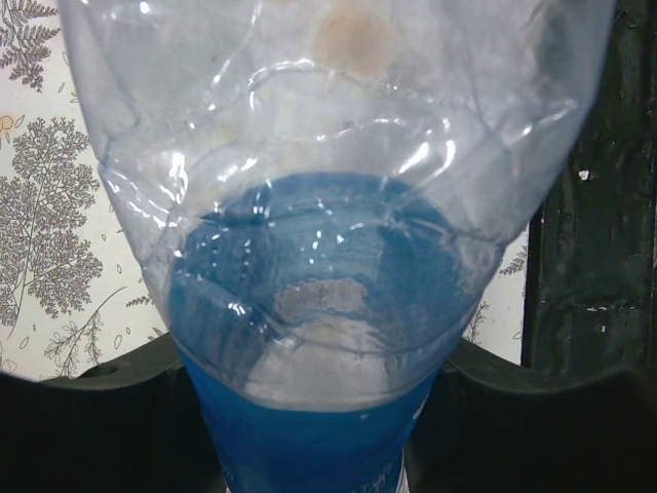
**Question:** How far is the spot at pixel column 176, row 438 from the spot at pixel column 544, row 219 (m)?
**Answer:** My estimate is 0.228 m.

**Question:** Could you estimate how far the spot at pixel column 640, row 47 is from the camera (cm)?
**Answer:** Approximately 22.9 cm.

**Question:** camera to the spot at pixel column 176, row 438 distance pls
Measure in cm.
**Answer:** The spot at pixel column 176, row 438 sits about 7.8 cm away.

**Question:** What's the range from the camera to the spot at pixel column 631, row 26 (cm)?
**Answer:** 23.0 cm.

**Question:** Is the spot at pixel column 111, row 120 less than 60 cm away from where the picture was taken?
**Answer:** Yep.

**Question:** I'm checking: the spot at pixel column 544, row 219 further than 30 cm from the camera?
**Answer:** Nope.

